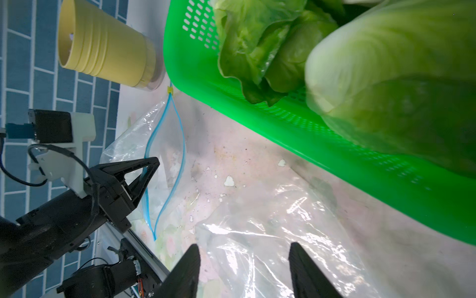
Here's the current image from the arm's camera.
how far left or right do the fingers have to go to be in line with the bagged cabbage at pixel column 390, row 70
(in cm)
It comes to 8.4cm right.
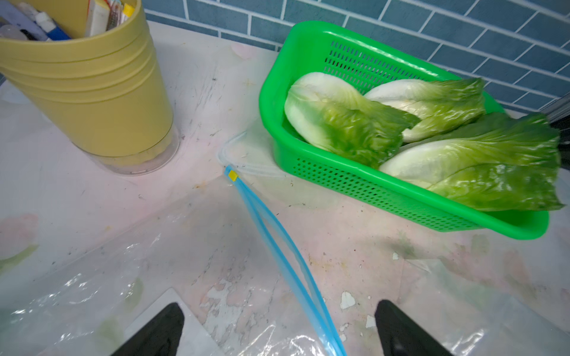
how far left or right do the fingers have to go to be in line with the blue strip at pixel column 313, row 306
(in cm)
It comes to 4.1cm right.
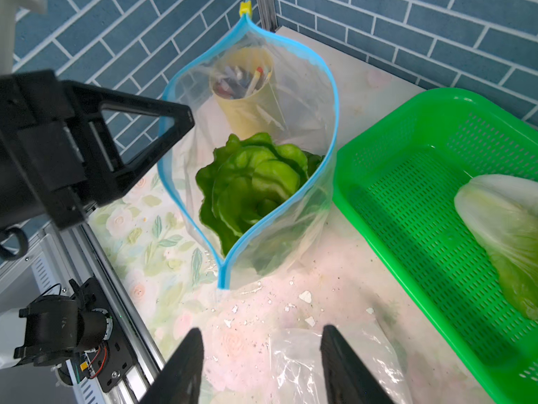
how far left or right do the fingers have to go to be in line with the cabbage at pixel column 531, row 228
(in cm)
It comes to 34.2cm right.
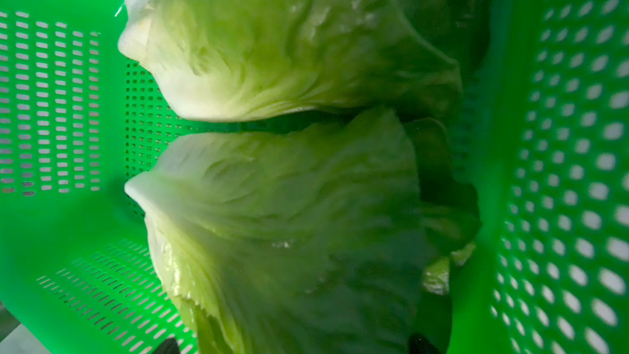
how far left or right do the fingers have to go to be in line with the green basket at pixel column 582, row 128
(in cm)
It comes to 9.3cm right.
